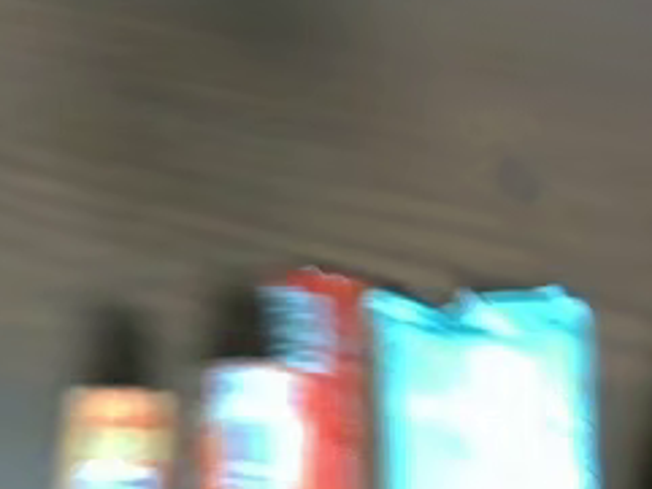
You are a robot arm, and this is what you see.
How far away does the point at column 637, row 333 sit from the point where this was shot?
407 mm
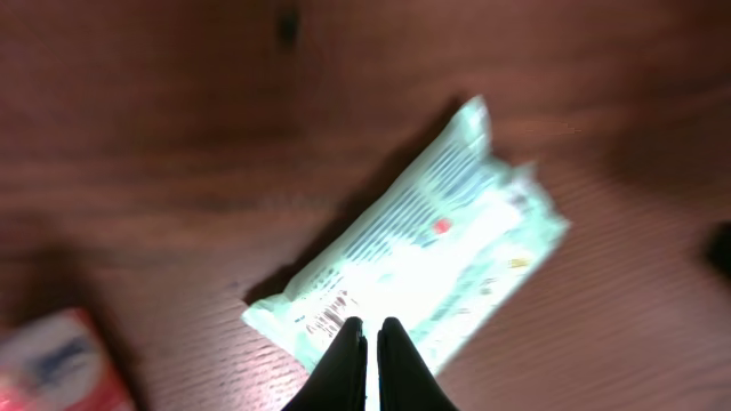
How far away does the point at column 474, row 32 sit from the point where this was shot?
174 mm
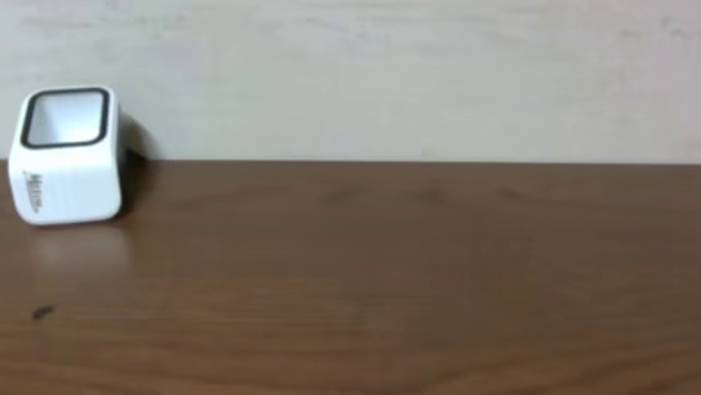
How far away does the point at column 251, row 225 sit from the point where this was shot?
494 mm
